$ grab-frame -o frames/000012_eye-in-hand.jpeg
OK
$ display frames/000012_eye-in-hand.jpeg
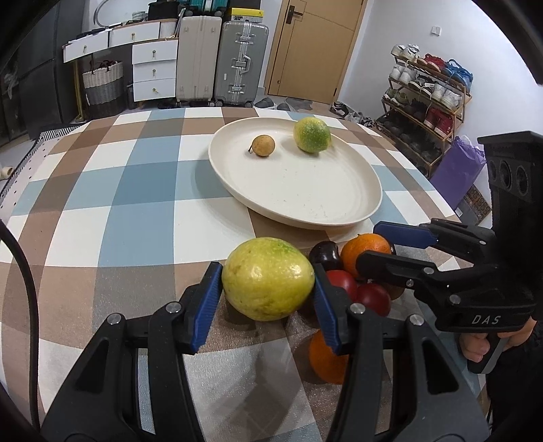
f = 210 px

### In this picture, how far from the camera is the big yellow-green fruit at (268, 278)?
roughly 9 centimeters

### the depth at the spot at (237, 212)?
roughly 20 centimeters

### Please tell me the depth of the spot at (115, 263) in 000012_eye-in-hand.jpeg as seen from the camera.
roughly 14 centimeters

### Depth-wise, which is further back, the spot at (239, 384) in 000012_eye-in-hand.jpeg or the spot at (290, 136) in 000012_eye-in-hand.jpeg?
the spot at (290, 136) in 000012_eye-in-hand.jpeg

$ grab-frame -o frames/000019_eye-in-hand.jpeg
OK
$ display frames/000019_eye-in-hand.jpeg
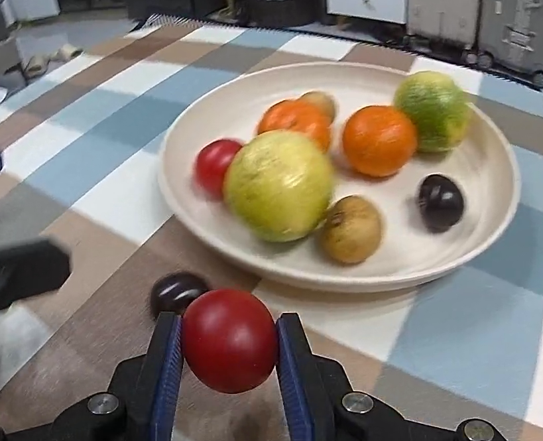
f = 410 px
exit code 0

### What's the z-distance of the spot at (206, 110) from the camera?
roughly 27 centimeters

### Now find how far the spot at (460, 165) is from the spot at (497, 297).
roughly 10 centimeters

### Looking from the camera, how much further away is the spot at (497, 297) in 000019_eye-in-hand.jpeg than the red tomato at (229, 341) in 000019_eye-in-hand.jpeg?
roughly 7 centimeters

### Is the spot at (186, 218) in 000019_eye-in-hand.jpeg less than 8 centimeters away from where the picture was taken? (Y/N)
N

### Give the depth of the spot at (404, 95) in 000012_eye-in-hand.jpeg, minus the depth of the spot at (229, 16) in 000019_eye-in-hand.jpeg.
-67 centimeters

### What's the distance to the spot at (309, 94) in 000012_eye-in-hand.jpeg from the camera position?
roughly 218 centimeters

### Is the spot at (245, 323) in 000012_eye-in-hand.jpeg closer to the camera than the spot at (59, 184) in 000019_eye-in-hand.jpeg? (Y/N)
Y

